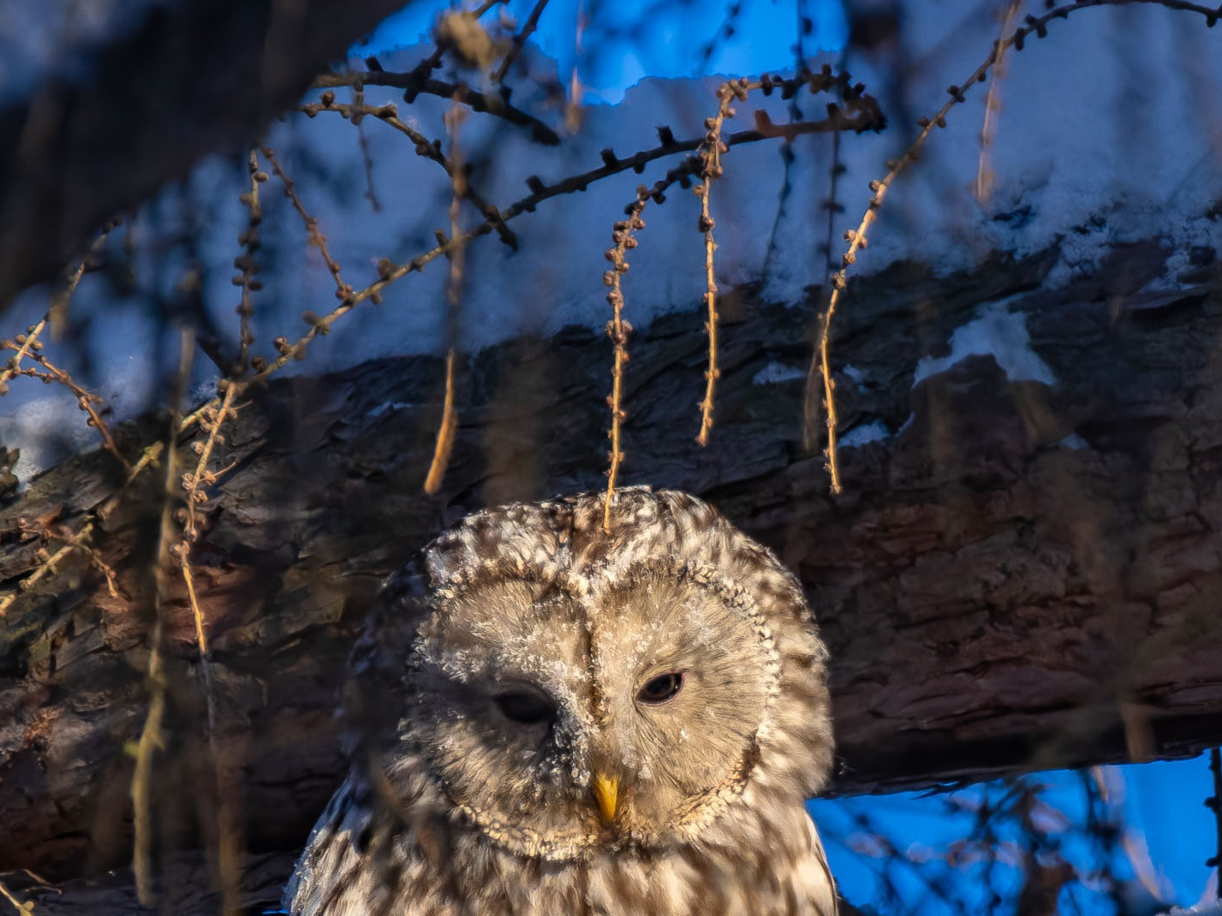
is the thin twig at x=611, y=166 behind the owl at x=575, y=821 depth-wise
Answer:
nope
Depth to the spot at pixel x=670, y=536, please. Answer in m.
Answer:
about 1.084 meters
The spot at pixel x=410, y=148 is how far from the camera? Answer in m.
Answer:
about 1.119 meters
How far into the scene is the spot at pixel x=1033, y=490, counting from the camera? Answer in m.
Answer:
about 1.020 meters
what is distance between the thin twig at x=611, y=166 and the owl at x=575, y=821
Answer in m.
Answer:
about 0.380 meters
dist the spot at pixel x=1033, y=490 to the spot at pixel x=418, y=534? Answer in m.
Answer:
about 0.309 meters
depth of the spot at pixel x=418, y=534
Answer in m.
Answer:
about 1.130 meters
